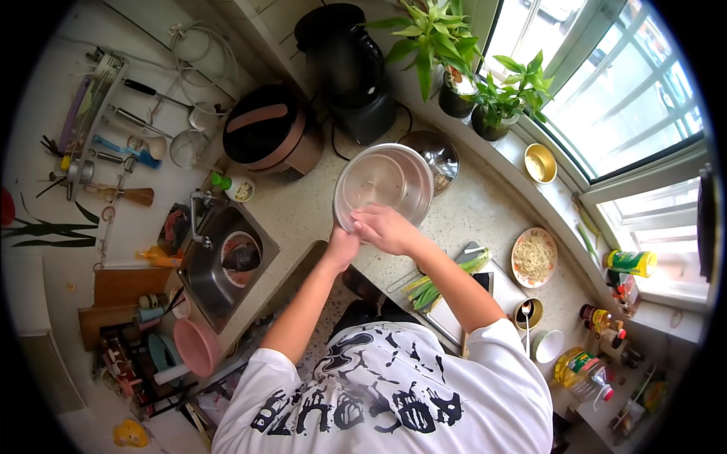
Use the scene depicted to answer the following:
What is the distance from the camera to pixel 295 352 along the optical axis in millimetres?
392

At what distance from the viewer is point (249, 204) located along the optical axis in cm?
87.8

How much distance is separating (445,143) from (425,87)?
0.342 m

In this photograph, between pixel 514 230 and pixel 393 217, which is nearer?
pixel 393 217

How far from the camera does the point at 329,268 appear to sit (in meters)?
0.451

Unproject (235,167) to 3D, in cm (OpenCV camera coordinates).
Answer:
(-52.5, -23.3, 89.1)

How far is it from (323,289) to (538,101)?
2.027ft

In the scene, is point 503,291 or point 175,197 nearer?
point 503,291

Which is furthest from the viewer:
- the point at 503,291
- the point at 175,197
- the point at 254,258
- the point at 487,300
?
the point at 254,258

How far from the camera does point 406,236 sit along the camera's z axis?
1.414 ft

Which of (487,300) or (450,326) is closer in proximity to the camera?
(487,300)

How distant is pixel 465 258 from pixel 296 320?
1.729 feet

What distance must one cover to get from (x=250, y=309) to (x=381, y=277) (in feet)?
1.761

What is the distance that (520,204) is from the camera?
630 mm

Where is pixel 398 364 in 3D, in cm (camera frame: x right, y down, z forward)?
(6.9, 23.6, 33.2)

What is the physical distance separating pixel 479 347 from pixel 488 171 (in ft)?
1.796

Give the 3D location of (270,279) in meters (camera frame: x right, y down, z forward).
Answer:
(-0.320, 0.214, 0.811)

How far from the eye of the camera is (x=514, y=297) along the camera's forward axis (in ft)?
2.067

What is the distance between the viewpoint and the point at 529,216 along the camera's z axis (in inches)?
25.08

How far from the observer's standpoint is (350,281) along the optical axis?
5.110 ft

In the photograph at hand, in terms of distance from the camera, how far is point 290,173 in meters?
0.725

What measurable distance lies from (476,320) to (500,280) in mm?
377

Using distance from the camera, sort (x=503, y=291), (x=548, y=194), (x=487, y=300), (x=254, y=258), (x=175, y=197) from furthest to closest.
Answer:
1. (x=254, y=258)
2. (x=175, y=197)
3. (x=503, y=291)
4. (x=548, y=194)
5. (x=487, y=300)
